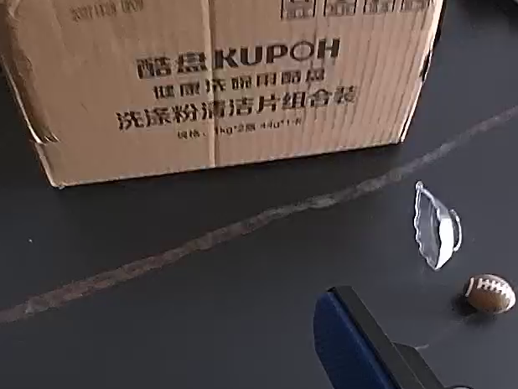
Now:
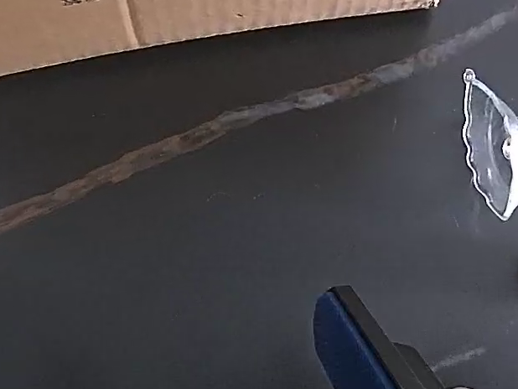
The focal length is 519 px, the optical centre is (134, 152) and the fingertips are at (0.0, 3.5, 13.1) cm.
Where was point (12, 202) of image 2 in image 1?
[134, 260]
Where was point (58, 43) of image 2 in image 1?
[166, 161]
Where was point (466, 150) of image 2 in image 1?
[415, 231]
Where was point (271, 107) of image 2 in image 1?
[296, 207]
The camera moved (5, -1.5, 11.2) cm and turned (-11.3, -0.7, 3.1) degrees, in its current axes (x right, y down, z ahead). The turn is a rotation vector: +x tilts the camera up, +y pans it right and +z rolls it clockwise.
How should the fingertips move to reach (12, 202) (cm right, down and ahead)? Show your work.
In image 1: (134, 260)
Lens distortion: small
Without the rotation = (134, 260) rotated by (11.3, 0.7, -3.1) degrees = (143, 156)
Parallax in x = 143 - 12 = 131 px
Pixels from centre = 143 - 134 = 9 px
Depth = (focal length × move right - pixels from centre × move ahead) / parallax = (519 × 5 - 9 × 11.2) / 131 = (2595 - 100.8) / 131 = 2494.2 / 131 = 19.0 cm
Right of the camera = (x - centre x) × depth / focal length = (12 - 134) × 19.0 / 519 = -4.5 cm
Down from the camera = (y - centre y) × depth / focal length = (202 - 152) × 19.0 / 519 = 1.8 cm
From the fingertips = (right, down, depth) - fingertips = (-4.5, 1.8, 19.0) - (0.0, 3.5, 13.1) = (-4.5, -1.7, 5.9) cm
Would the fingertips close on that exact spot? no
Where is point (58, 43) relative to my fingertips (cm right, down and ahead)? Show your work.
In image 1: (166, 161)
Lens distortion: small
Without the rotation = (166, 161) rotated by (11.3, 0.7, -3.1) degrees = (171, 56)
Parallax in x = 171 - 58 = 113 px
Pixels from centre = 171 - 134 = 37 px
Depth = (focal length × move right - pixels from centre × move ahead) / parallax = (519 × 5 - 37 × 11.2) / 113 = (2595 - 414.4) / 113 = 2180.6 / 113 = 19.3 cm
Right of the camera = (x - centre x) × depth / focal length = (58 - 134) × 19.3 / 519 = -2.8 cm
Down from the camera = (y - centre y) × depth / focal length = (43 - 152) × 19.3 / 519 = -4.1 cm
From the fingertips = (right, down, depth) - fingertips = (-2.8, -4.1, 19.3) - (0.0, 3.5, 13.1) = (-2.8, -7.6, 6.2) cm
Would the fingertips close on that exact spot? no
